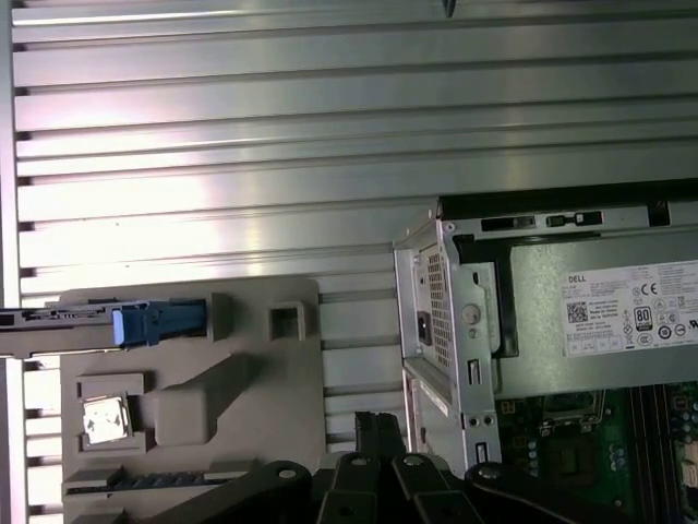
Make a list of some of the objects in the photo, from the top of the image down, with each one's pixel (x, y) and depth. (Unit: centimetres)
gray bar with blue latch: [107, 324]; 21.3 cm
silver CPU chip: [105, 418]; 34.2 cm

